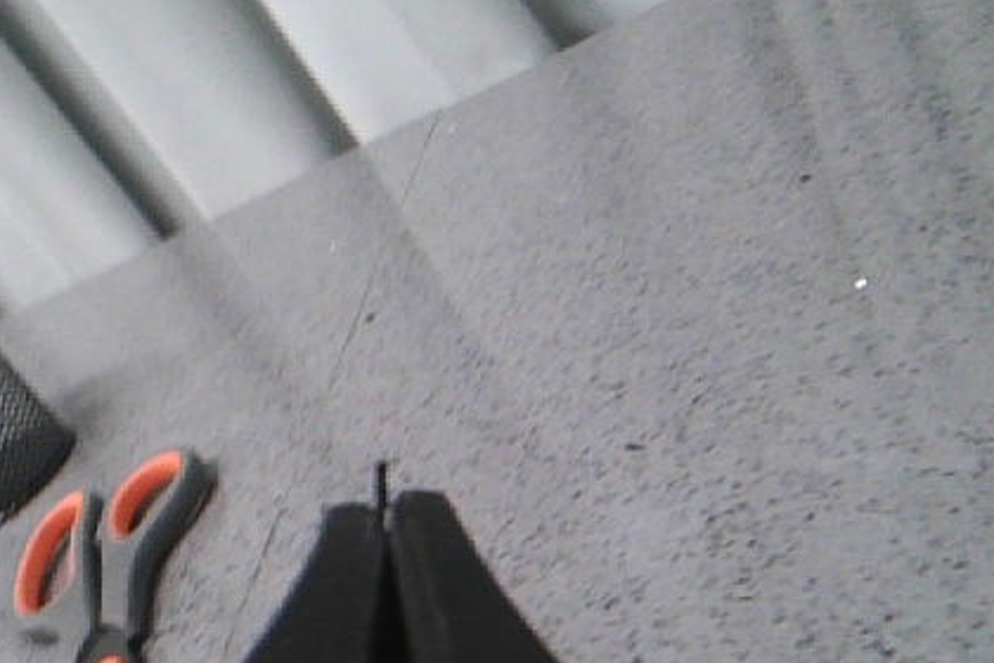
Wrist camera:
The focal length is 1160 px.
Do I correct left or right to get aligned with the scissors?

Left

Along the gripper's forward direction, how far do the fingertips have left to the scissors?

9.1 inches

